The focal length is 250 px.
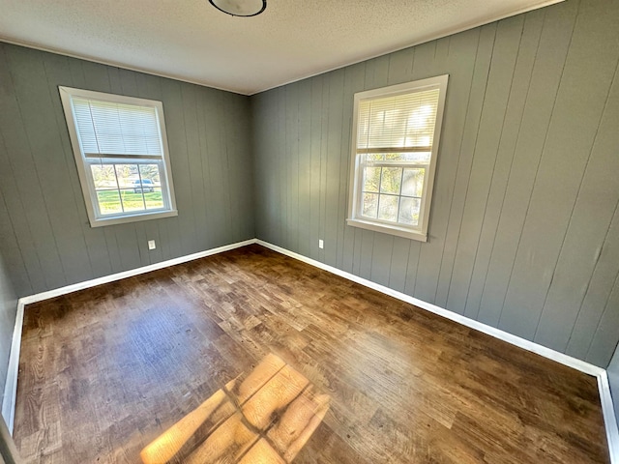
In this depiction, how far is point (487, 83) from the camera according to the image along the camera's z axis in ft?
6.36

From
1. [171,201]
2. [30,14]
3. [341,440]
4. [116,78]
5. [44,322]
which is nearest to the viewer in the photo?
[341,440]

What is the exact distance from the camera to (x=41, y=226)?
2.58 meters

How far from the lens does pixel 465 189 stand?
2.17 m

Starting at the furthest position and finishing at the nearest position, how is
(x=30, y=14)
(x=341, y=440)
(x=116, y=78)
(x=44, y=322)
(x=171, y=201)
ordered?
(x=171, y=201), (x=116, y=78), (x=44, y=322), (x=30, y=14), (x=341, y=440)

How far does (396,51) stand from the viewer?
92.6 inches

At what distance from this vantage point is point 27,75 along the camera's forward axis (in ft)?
7.68

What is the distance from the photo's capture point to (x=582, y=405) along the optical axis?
5.24ft

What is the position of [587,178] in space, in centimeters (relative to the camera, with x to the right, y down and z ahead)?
(183, -35, 167)

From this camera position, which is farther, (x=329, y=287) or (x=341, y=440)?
(x=329, y=287)

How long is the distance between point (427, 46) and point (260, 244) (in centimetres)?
350

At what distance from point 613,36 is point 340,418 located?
2763 mm

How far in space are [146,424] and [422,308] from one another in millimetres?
2399

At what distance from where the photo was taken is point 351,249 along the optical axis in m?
3.13

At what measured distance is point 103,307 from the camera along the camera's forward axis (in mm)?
2562

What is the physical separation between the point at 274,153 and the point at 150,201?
1.81 meters

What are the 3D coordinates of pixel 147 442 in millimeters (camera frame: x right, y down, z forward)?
(-865, 1123, 1360)

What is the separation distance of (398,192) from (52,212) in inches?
141

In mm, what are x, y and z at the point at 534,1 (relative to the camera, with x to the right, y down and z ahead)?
(1453, -1491, 1646)

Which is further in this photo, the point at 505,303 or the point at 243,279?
the point at 243,279

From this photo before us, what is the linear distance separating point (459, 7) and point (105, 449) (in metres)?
3.38

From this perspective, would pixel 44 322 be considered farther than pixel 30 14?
Yes

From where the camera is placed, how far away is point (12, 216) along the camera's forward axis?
242 centimetres
